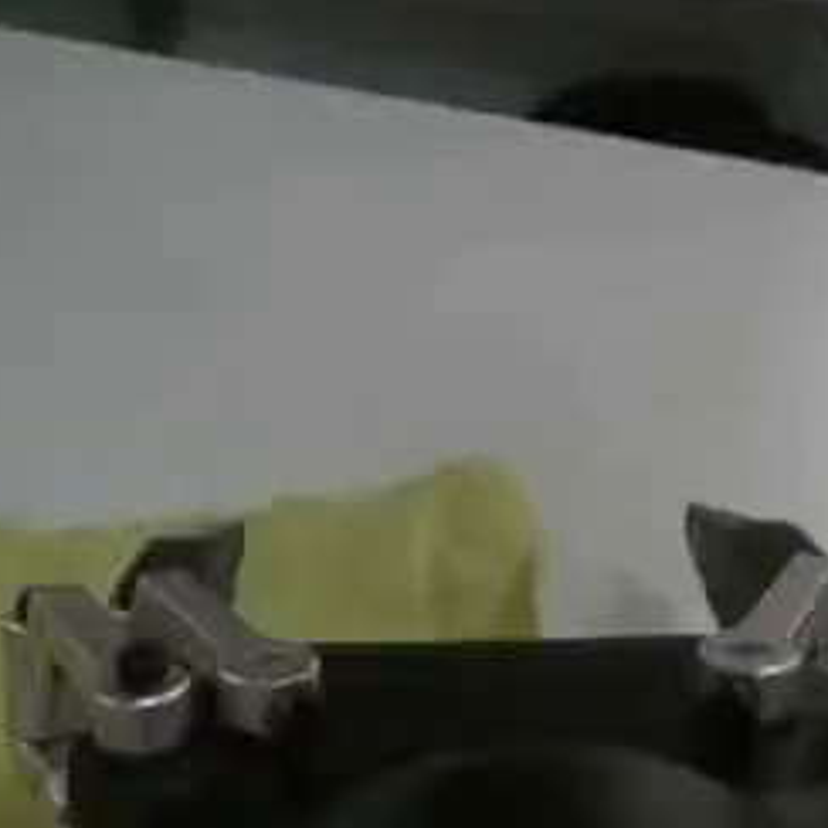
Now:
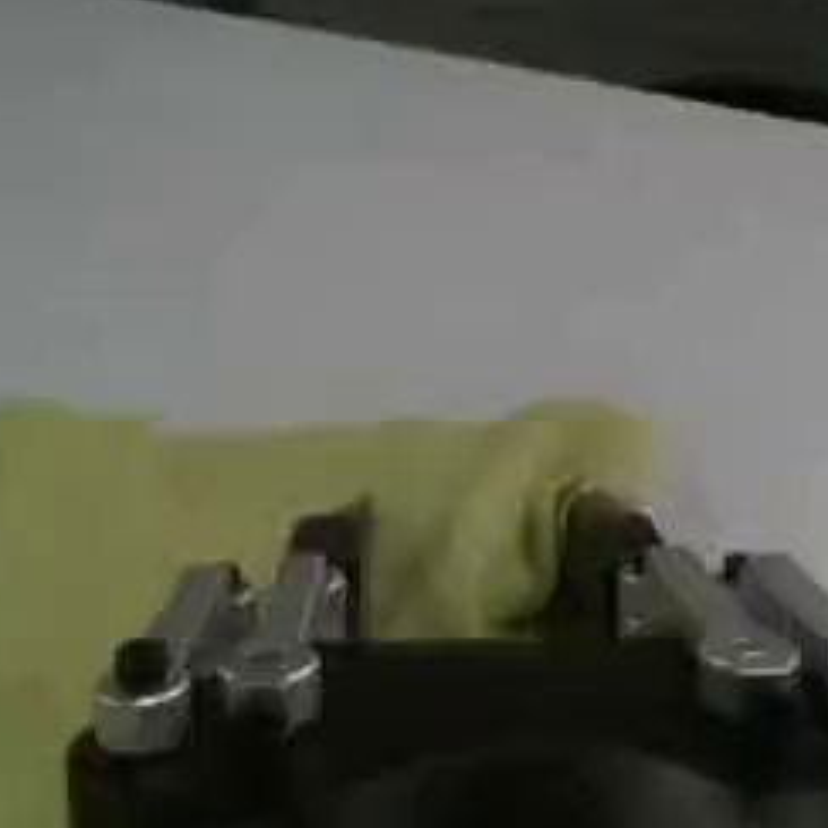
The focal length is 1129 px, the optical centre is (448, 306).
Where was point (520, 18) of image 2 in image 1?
[447, 14]
